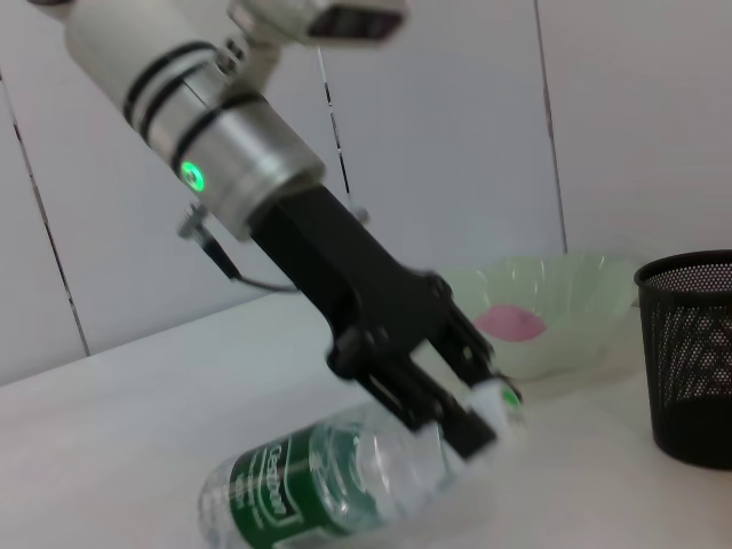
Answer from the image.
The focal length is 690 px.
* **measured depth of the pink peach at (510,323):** 54.6 centimeters
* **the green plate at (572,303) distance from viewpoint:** 64.7 centimeters
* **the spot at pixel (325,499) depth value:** 33.3 centimeters
